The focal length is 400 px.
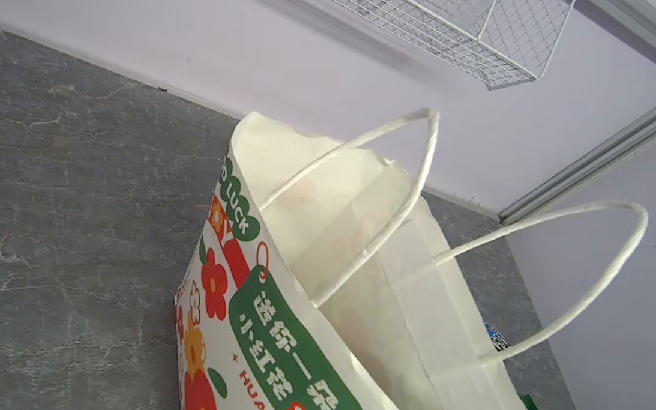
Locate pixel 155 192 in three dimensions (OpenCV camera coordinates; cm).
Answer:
(-22.7, -1.6, 50.0)

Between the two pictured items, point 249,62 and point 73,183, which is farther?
point 249,62

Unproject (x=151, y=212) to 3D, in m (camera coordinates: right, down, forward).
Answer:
(-0.224, 0.008, 0.481)

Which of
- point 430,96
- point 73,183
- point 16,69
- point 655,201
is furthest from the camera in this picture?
point 655,201

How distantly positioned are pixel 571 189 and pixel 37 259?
99.8 centimetres

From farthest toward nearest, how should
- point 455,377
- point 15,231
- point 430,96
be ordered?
point 430,96
point 15,231
point 455,377

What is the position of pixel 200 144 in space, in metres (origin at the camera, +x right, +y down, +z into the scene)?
(-0.195, -0.085, 0.593)

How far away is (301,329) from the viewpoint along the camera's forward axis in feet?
0.678

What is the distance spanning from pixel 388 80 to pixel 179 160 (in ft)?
1.223

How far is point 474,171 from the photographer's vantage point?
3.046 ft

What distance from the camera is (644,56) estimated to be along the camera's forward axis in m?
0.772

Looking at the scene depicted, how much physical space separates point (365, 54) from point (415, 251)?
442 millimetres

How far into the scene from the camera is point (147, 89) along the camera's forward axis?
1.946ft

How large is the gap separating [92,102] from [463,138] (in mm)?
664

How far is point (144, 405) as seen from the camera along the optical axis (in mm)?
359

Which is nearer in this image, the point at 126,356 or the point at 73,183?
the point at 126,356

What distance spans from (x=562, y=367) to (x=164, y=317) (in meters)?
0.809

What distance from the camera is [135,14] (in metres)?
0.553

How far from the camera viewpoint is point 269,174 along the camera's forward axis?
284 millimetres

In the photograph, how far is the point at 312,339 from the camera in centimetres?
20.5

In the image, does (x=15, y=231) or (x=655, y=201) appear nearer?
(x=15, y=231)

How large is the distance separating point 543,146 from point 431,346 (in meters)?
0.724

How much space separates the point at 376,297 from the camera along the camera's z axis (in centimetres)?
33.6
